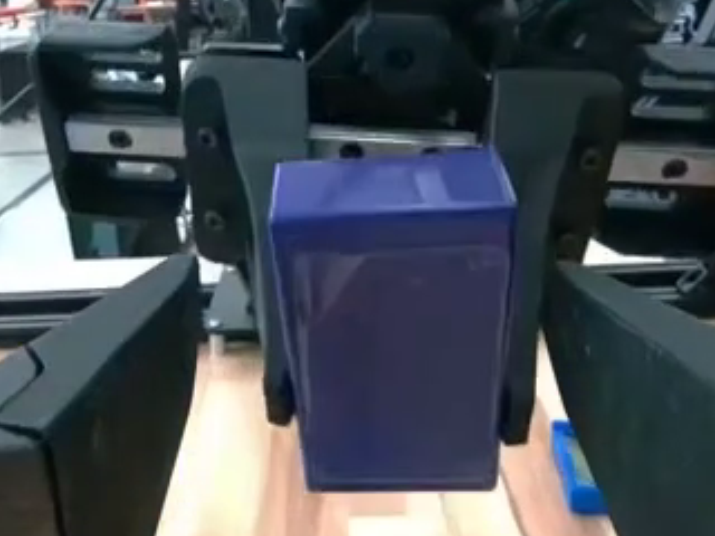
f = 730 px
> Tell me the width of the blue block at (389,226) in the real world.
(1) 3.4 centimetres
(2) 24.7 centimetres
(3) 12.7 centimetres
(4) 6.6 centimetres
(1)
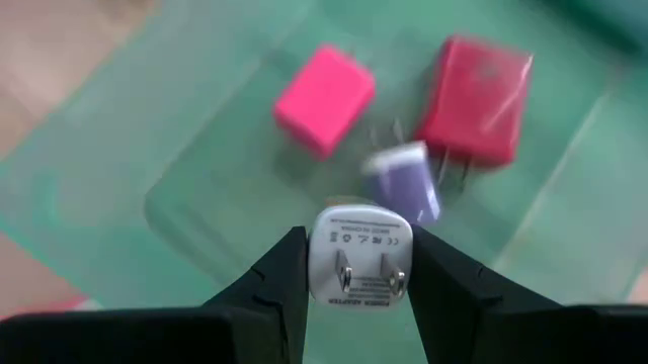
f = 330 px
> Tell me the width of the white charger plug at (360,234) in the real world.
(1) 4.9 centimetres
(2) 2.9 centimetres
(2)
